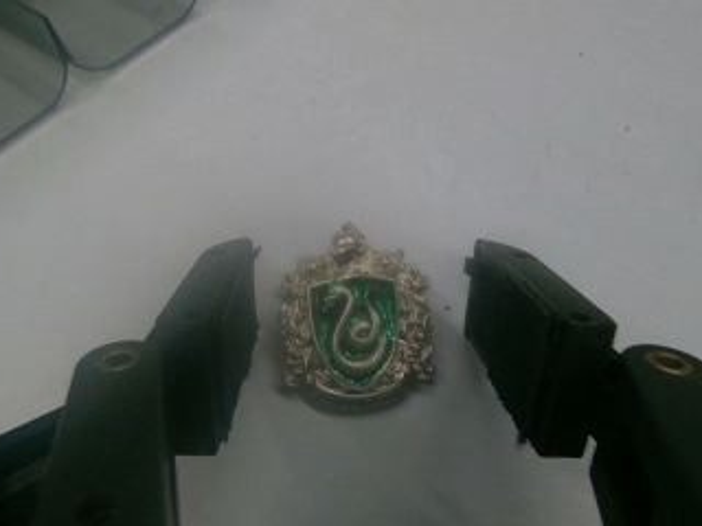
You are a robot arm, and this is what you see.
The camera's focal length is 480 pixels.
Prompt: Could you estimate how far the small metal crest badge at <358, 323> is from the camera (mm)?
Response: 93 millimetres

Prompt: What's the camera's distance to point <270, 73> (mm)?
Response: 158 millimetres

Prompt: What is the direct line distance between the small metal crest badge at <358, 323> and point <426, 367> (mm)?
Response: 22 millimetres

